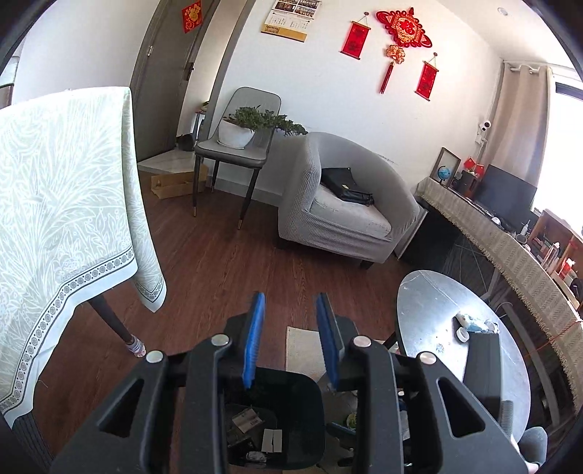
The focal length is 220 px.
### What depth does the camera see the round metal table at (430,313) at (inches)?
13 inches.

### What depth does the camera see the spot at (467,144) at (inches)?
54 inches.

### What depth does the camera see the spot at (253,119) at (inches)?
41 inches.

